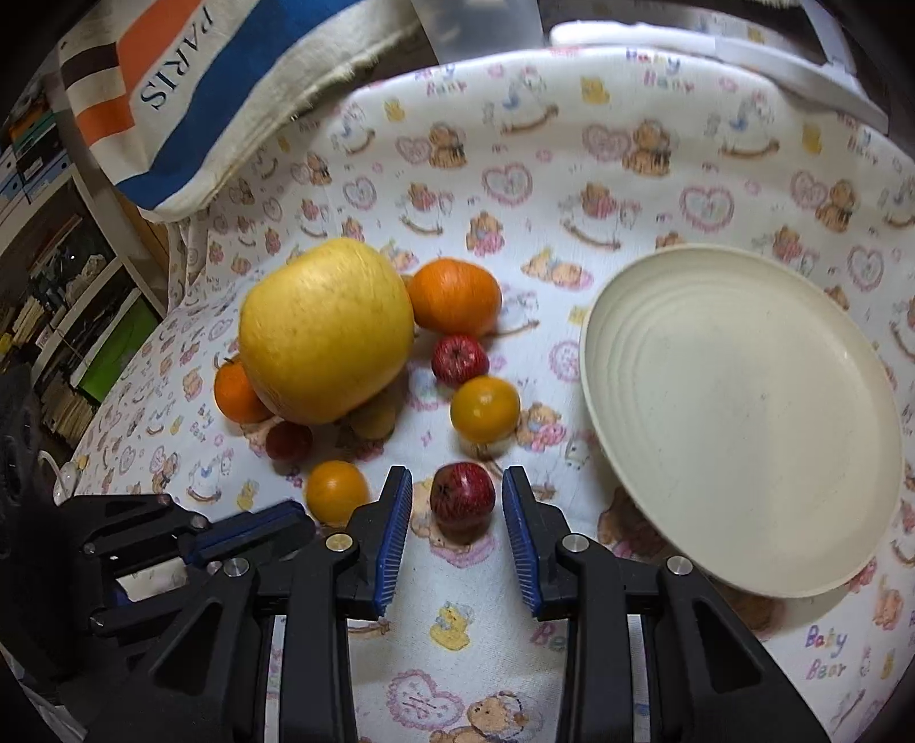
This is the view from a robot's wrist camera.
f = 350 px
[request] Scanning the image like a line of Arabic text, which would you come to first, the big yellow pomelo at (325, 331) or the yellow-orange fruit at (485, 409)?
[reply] The yellow-orange fruit
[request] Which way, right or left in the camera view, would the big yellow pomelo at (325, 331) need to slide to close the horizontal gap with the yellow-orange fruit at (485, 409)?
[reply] Right
